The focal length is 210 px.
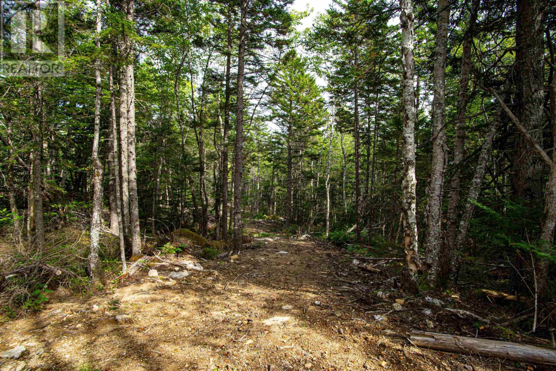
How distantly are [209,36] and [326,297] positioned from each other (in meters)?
15.5

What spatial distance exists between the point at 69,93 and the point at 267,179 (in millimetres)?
35725

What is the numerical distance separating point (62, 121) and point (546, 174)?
47.2 feet

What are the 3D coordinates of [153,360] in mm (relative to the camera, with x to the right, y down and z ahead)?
(-1820, 2556, 3139)

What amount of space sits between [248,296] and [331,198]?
20.0 meters

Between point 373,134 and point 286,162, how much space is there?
9.62 meters

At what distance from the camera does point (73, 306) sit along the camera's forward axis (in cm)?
459

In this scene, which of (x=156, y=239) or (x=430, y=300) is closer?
(x=430, y=300)

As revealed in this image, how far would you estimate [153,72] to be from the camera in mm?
11555

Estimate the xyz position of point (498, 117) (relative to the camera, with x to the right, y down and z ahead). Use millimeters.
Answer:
(4997, -1546, 4863)

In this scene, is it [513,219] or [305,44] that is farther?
[305,44]

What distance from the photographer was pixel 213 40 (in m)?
12.2

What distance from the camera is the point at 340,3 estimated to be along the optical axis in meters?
12.3

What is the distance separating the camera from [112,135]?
27.4 ft

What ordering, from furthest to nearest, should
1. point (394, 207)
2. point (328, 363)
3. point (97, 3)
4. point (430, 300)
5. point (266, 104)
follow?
point (266, 104)
point (394, 207)
point (97, 3)
point (430, 300)
point (328, 363)

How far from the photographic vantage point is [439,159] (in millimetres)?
5086

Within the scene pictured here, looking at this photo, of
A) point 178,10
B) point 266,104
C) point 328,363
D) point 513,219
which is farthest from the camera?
point 266,104

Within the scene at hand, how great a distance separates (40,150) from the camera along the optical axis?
18.7ft

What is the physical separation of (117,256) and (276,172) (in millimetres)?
25131

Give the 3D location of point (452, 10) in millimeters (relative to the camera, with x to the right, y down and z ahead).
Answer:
(4967, -4962, 6082)

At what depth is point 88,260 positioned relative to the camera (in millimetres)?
5465

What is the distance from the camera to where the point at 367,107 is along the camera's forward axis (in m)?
15.0

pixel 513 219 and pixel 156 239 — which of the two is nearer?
pixel 513 219
